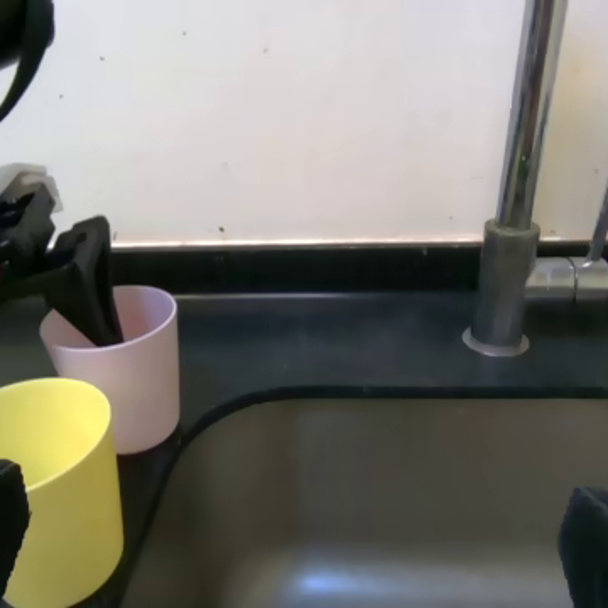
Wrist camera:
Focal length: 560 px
Input: Advance the TCP 9 centimetres along its approach direction: would it remain short of the pink cup seen at [135, 362]? Yes or no?
Output: Yes.
Input: What is the lateral distance, with direction, from the gripper tips to the pink cup seen at [135, 362]? A rough figure will do. Write numbers in words.
Output: Nine centimetres left.
